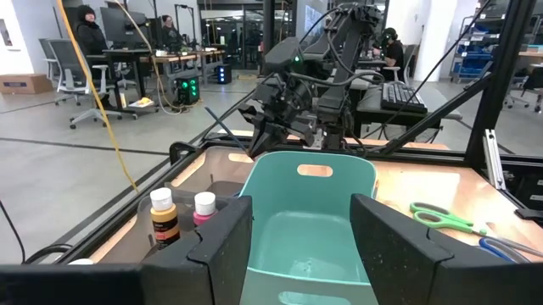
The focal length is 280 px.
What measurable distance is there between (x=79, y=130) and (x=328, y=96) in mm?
3838

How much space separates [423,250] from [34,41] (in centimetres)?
666.6

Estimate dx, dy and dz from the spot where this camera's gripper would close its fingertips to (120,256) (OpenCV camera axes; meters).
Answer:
(-0.216, 0.117, 0.257)

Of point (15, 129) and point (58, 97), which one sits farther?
point (58, 97)

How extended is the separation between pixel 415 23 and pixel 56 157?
6009 mm

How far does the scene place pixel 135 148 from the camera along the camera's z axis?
293.3cm

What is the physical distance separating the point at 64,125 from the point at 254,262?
4.268 metres

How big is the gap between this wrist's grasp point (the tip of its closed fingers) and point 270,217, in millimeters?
390

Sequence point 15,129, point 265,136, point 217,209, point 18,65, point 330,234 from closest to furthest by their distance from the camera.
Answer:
point 217,209 < point 330,234 < point 265,136 < point 15,129 < point 18,65

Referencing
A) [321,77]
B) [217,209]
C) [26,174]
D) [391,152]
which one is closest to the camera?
[217,209]

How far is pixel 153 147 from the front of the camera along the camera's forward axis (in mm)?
2964

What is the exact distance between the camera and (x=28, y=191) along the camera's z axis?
213.3cm

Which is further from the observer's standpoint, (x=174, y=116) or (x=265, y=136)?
(x=174, y=116)

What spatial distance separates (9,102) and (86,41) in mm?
2210

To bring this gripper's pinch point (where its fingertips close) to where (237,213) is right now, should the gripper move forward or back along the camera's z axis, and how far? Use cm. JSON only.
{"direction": "back", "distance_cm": 2.3}

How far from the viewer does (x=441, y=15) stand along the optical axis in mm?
4892

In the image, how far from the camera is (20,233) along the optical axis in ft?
5.514

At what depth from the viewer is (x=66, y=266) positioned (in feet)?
0.115

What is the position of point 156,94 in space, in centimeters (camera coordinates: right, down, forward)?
(-195.0, -101.6, 454.7)

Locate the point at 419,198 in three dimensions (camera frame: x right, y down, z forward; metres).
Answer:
(0.303, 0.090, 0.568)

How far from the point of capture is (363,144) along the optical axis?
821 millimetres

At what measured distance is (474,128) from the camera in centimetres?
68.5

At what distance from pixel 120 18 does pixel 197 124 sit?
1676 millimetres

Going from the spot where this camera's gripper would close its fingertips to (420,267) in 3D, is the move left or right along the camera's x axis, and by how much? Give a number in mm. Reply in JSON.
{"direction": "right", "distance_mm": 24}

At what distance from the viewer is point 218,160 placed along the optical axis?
24.78 inches

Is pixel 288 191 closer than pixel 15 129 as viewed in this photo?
Yes

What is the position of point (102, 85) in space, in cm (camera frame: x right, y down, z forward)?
(-222.1, -91.2, 352.3)
